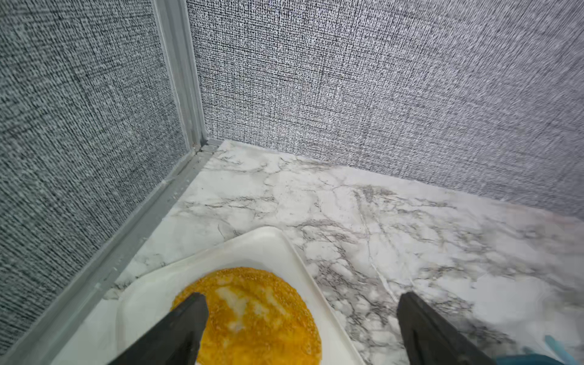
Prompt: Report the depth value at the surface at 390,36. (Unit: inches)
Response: 15.1 in

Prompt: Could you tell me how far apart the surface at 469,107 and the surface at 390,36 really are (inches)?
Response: 8.8 in

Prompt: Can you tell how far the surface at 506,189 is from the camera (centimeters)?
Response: 51.6 cm

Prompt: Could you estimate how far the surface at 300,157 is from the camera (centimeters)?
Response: 50.3 cm

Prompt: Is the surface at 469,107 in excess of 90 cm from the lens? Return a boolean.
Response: False

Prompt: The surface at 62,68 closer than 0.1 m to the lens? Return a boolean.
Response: False

